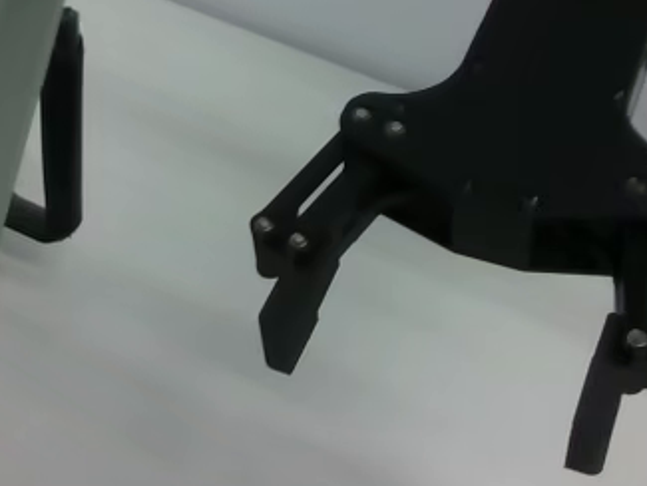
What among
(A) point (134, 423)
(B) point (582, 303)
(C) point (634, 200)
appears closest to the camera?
(C) point (634, 200)

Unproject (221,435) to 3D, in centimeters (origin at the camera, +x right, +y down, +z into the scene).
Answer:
(-3.5, 6.7, 42.1)

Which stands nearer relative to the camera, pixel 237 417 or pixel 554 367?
pixel 237 417

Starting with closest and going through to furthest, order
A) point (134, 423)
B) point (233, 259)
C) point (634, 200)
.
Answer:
point (634, 200) → point (134, 423) → point (233, 259)

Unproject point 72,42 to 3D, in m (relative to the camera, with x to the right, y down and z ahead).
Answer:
(-0.090, -0.072, 0.426)

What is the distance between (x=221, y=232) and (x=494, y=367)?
0.136 meters

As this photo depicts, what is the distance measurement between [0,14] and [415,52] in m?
0.648

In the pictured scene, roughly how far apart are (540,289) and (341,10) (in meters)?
0.302

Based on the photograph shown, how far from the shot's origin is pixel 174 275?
0.509 m

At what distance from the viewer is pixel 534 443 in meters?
0.488

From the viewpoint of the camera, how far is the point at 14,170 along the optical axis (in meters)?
0.268

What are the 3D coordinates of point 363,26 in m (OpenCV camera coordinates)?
(0.028, -0.150, 0.839)

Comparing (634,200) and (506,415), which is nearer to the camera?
(634,200)

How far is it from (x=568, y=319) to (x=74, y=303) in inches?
9.93

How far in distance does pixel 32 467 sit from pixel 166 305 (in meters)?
0.123

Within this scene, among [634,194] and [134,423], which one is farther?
[134,423]

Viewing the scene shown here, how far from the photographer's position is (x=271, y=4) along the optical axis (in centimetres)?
84.8

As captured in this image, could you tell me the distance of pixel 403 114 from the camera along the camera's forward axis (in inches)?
13.34

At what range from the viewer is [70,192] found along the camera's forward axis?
0.452 meters

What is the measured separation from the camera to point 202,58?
2.529ft

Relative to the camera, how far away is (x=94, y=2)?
0.803 m

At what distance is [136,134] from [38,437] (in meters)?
0.267

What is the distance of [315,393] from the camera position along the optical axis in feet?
1.524
